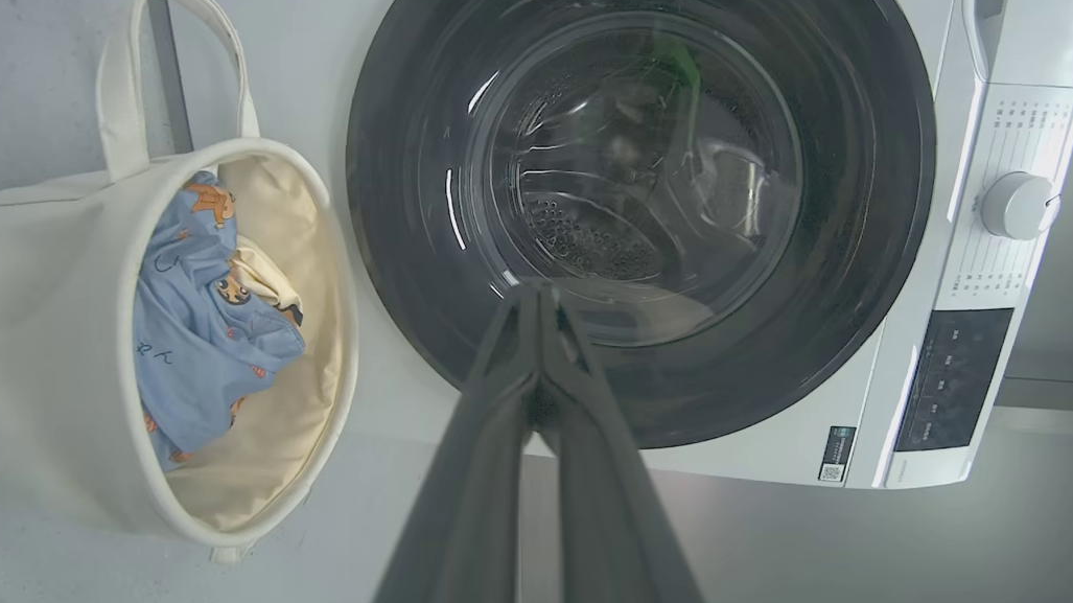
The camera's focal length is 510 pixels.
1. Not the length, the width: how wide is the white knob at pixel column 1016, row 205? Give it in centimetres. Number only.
4.7
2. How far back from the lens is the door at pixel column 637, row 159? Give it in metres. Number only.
0.483
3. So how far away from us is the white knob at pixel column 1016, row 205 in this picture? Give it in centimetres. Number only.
38.9
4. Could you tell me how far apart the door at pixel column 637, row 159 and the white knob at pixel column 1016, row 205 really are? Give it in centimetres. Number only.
30.5
